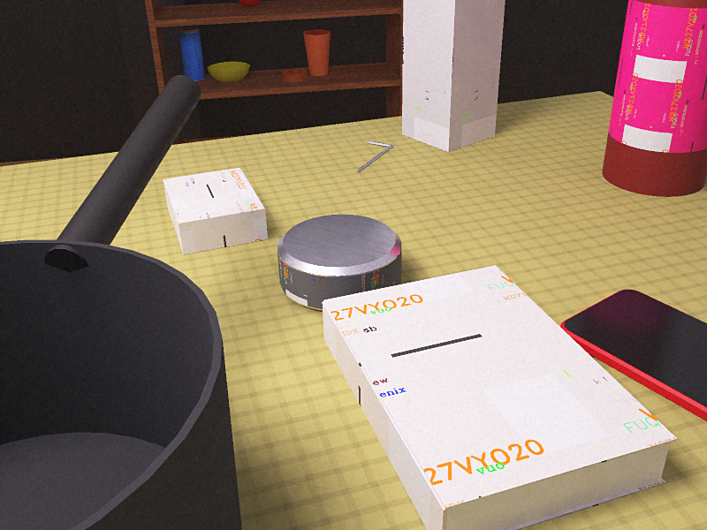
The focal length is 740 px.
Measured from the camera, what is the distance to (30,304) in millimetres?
349

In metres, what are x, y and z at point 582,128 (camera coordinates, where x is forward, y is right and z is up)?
(0.784, 0.244, 0.145)

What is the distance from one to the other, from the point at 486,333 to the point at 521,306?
3.6cm

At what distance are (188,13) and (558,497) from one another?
1.745m

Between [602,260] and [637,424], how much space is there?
21.4cm

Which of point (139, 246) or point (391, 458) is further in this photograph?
point (139, 246)

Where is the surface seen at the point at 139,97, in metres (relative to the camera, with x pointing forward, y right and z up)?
(2.504, -0.727, 0.568)

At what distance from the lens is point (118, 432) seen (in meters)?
0.383

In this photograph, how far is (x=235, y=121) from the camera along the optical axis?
3108mm

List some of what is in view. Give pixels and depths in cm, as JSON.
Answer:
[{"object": "box", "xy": [215, 210], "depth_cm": 56.2}, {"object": "hex key", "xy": [376, 156], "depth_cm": 71.9}]

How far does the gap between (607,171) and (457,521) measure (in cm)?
43.6

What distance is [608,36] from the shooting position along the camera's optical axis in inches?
125.79

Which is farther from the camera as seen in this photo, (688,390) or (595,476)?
(688,390)

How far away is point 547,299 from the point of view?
1.623 feet

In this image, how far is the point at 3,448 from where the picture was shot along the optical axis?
0.378 meters

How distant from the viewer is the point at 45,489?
1.156 feet

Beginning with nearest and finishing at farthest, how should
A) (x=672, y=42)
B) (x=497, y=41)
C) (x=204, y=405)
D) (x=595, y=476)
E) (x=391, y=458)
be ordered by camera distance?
(x=204, y=405) → (x=595, y=476) → (x=391, y=458) → (x=672, y=42) → (x=497, y=41)

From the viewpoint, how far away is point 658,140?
2.001 ft
